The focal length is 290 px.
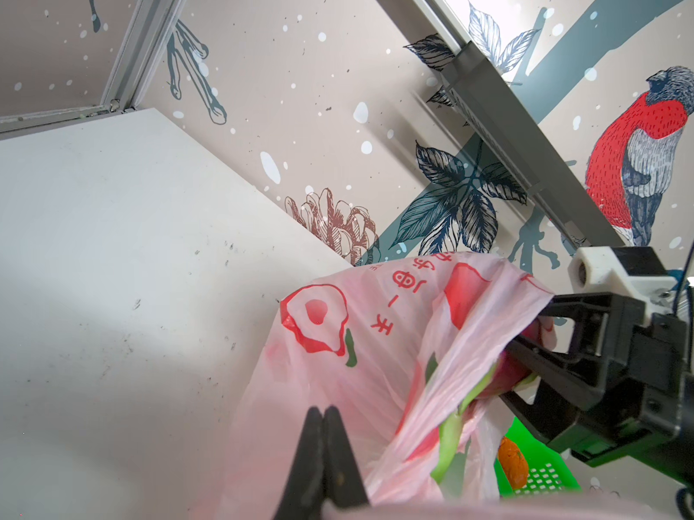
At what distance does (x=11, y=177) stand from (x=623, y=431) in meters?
0.48

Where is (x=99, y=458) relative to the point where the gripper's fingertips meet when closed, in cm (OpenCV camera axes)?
(-14.8, 7.0, 8.0)

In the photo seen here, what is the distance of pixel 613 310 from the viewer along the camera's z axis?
18.6 centimetres

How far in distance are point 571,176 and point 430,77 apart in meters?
0.28

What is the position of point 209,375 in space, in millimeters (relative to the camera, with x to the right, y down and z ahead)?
(-129, 101, 263)

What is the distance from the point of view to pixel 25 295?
19.5cm

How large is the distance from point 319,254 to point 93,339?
42.4 cm

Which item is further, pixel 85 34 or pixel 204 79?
pixel 204 79

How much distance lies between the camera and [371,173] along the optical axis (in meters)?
0.62

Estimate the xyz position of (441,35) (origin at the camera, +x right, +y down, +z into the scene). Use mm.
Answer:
(145, -329, 467)

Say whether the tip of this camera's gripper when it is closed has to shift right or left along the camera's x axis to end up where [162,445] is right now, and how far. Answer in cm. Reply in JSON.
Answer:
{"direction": "left", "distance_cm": 12.6}

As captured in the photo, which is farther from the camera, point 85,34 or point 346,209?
point 346,209

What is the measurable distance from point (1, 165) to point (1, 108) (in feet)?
0.51

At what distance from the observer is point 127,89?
1.558 ft

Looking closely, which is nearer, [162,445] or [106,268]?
[162,445]

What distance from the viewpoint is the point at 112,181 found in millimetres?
321

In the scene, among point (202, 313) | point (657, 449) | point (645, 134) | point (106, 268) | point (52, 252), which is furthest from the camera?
point (645, 134)

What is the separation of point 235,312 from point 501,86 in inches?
17.00

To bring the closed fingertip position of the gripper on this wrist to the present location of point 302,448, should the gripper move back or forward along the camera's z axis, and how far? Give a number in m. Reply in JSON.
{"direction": "back", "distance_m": 0.020}

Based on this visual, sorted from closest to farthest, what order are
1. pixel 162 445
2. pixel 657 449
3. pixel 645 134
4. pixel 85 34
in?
pixel 657 449
pixel 162 445
pixel 85 34
pixel 645 134

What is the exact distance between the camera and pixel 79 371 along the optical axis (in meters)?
0.19

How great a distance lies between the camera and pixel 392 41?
0.51 m

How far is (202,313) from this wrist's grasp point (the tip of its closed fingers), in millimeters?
252

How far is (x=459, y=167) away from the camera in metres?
0.63

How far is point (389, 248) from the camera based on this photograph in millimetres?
704

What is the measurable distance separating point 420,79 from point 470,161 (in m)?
0.19

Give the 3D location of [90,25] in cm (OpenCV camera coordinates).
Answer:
(-34.9, -29.9, 36.0)
